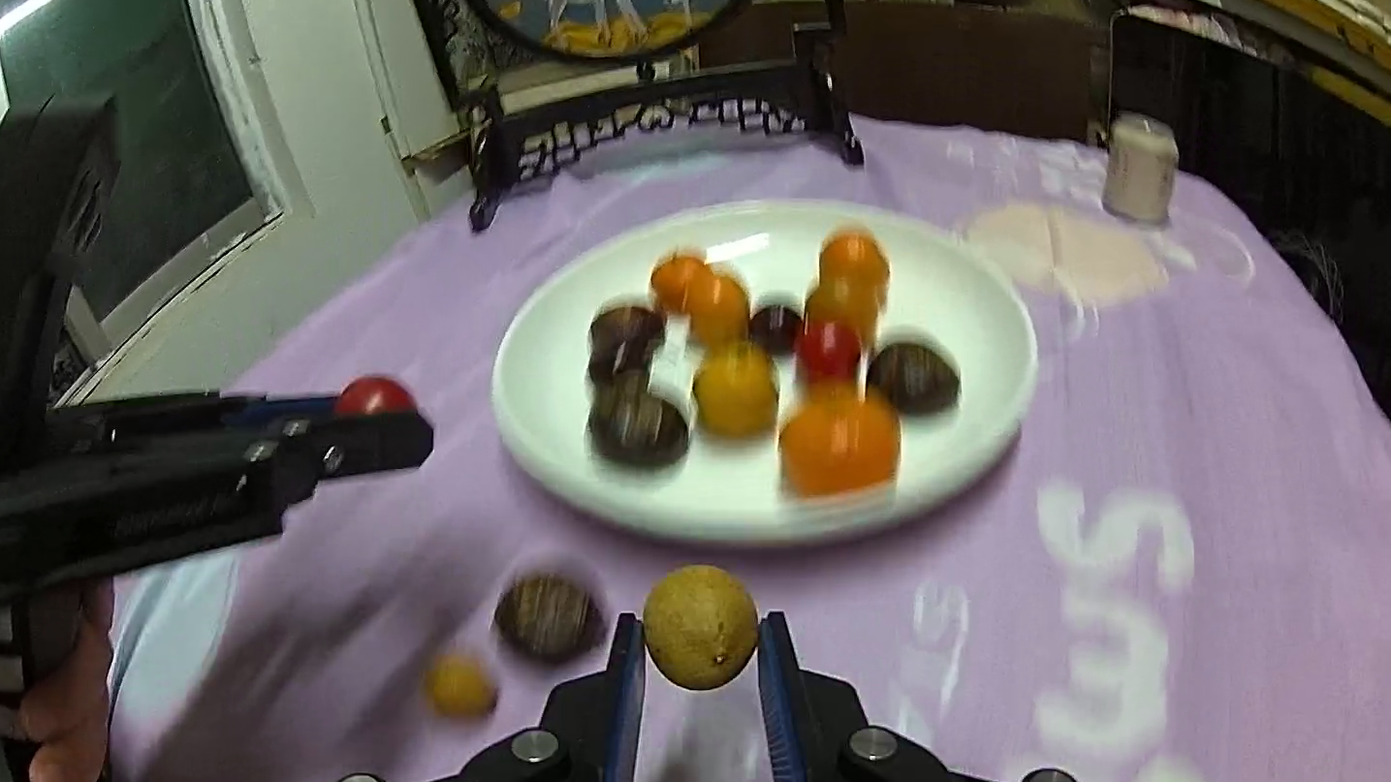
Which side of the tan-yellow round fruit at (700, 625), right or left in the camera view, faces away from the pale cup? Return JSON.
=> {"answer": "left"}
If the tan-yellow round fruit at (700, 625) and the pale cup were packed into a tray keeping their left-to-right order from the photo, which end would the tan-yellow round fruit at (700, 625) go in, left or right? Return JSON.
=> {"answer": "left"}
If rows were numbered upward starting from the bottom edge, which of the small yellow fruit at (459, 685) or the pale cup would be in a higher-numbered row? Return JSON.
=> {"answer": "the pale cup"}
Turn the image a quarter turn anticlockwise: which of the tan-yellow round fruit at (700, 625) or the pale cup is then nearer the right-hand edge? Return JSON.
=> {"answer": "the tan-yellow round fruit"}
